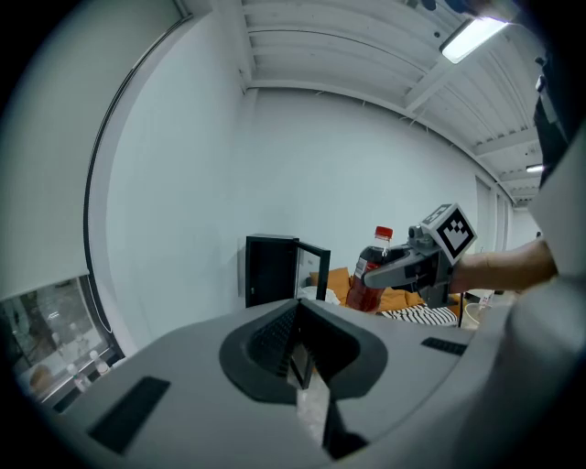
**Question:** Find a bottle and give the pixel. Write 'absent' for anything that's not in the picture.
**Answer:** (366, 293)

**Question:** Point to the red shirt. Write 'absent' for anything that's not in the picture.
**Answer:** absent

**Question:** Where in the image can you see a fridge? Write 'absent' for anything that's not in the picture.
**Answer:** (270, 270)

